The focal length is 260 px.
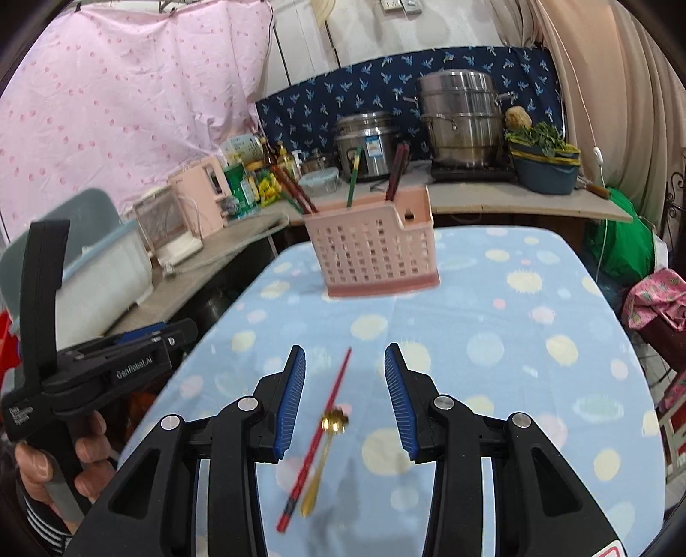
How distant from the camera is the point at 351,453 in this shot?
0.726 feet

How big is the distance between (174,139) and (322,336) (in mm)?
928

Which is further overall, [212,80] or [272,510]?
[212,80]

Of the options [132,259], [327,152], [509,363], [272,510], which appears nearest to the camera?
[272,510]

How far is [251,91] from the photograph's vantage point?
101.0cm

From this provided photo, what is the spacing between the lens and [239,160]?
95.1cm

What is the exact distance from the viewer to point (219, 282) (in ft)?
2.410

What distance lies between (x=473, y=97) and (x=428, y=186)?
330 millimetres

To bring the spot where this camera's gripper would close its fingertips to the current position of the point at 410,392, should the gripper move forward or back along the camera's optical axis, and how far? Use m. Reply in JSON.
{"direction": "back", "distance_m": 0.044}

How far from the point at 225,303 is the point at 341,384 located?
0.551 m

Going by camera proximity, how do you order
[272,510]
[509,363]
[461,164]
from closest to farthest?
[272,510], [509,363], [461,164]

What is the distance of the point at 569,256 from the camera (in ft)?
1.210

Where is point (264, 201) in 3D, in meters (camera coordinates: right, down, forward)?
(-0.323, -0.348, 0.998)

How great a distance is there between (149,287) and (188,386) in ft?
1.037

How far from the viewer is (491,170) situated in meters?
0.669

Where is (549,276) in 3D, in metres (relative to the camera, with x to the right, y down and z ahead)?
(0.335, -0.019, 0.339)

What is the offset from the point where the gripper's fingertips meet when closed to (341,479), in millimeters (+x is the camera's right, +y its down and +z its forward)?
(-5, 141, 71)

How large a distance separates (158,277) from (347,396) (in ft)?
2.007

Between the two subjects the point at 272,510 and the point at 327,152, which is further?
the point at 327,152

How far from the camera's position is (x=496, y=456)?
6.2 centimetres

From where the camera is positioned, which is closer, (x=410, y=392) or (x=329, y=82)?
(x=410, y=392)

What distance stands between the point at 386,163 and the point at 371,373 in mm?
809

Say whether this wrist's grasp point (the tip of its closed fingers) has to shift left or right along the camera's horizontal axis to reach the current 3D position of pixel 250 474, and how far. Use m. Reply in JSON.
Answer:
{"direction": "left", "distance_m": 0.025}

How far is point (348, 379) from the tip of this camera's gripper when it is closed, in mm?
185

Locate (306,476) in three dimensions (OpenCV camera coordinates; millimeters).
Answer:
(-37, 181, 207)

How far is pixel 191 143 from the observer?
80.6cm

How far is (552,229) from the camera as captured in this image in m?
0.549
